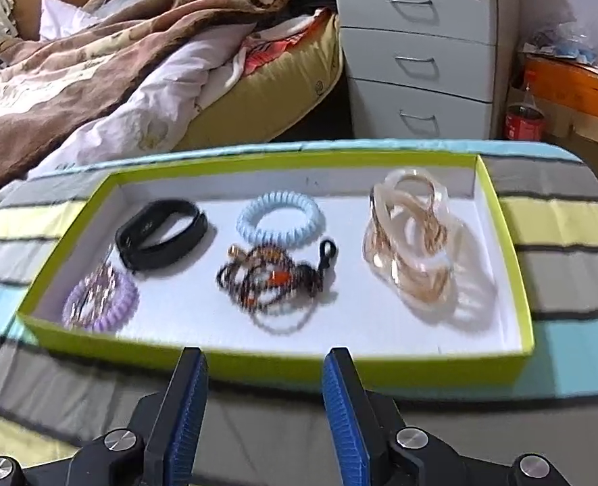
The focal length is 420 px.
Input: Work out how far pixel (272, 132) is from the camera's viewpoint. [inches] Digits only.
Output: 36.3
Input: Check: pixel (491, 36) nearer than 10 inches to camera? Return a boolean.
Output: false
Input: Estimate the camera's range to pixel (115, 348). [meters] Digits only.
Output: 0.197
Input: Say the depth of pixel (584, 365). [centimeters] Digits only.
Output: 17.3
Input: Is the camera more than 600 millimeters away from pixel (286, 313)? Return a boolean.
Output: false
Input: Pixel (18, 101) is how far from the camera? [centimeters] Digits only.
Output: 89.1
